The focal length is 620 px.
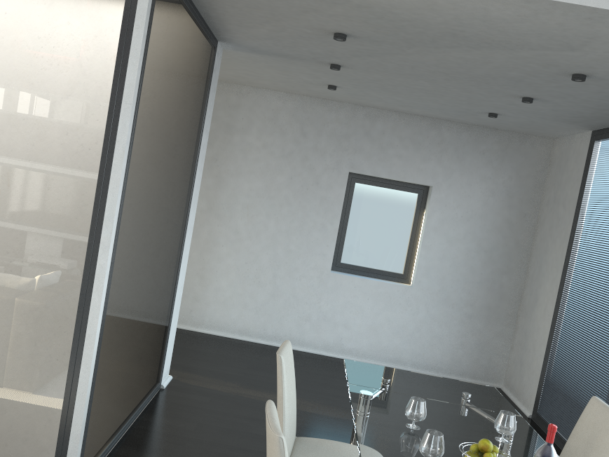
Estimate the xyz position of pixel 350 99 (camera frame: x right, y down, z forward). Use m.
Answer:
(0.46, -1.30, 6.28)

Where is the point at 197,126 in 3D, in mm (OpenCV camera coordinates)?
(-774, -740, 4503)

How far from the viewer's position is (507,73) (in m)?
4.13

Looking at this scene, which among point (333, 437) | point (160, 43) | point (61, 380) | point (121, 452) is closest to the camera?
point (61, 380)

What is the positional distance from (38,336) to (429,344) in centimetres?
464

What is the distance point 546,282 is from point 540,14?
12.3ft

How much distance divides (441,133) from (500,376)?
105 inches

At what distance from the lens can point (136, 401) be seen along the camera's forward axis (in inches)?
161

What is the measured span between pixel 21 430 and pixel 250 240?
387cm

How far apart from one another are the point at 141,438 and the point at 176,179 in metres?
1.68

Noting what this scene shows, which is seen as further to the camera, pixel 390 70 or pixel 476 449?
pixel 390 70

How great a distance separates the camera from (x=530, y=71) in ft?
13.0

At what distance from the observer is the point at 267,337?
22.2 feet

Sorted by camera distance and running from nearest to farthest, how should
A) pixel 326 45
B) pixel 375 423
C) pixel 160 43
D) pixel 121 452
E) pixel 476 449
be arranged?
1. pixel 476 449
2. pixel 375 423
3. pixel 160 43
4. pixel 121 452
5. pixel 326 45

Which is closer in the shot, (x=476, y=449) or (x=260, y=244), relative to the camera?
(x=476, y=449)

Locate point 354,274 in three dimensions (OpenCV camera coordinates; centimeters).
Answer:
(55, 51, 690)

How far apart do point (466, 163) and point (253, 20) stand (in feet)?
11.3

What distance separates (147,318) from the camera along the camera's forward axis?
3992 mm

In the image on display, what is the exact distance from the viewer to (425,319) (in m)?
6.72

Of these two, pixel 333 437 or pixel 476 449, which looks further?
pixel 333 437

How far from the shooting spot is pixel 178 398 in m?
4.67

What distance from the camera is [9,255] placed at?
117 inches

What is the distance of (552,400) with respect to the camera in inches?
215
